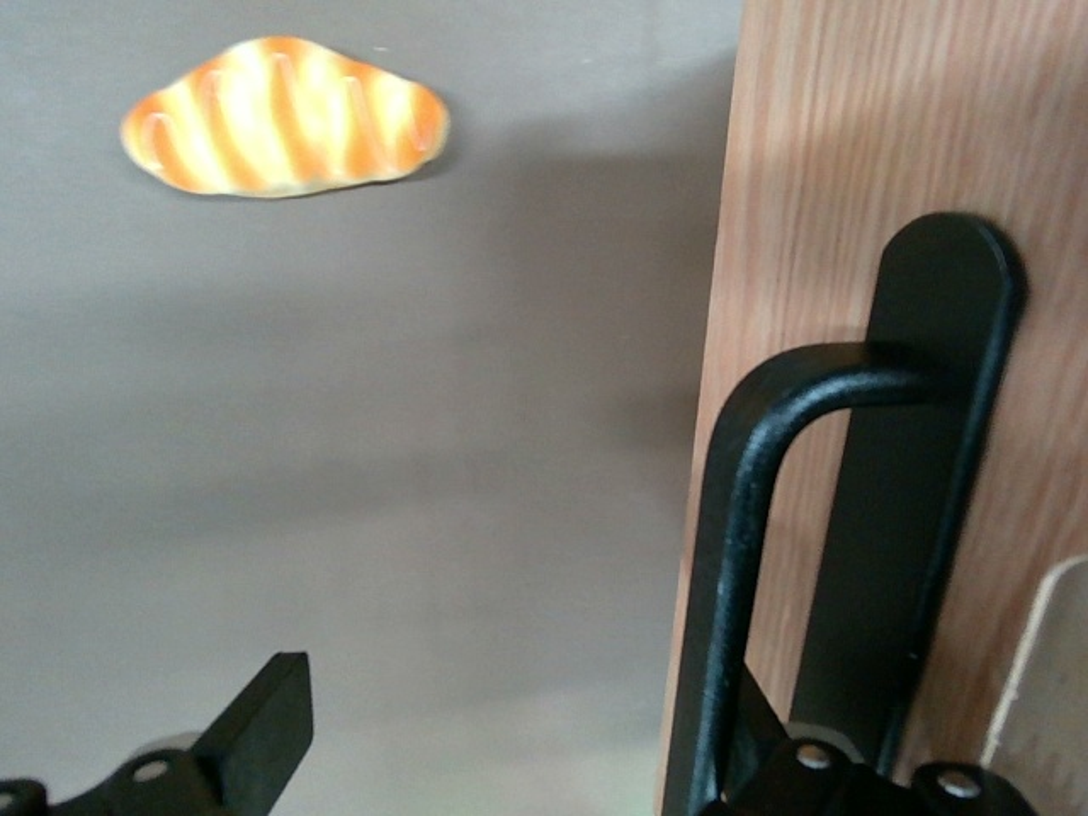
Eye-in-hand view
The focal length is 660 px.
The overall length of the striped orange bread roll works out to 13.5 cm.
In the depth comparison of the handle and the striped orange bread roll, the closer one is the handle.
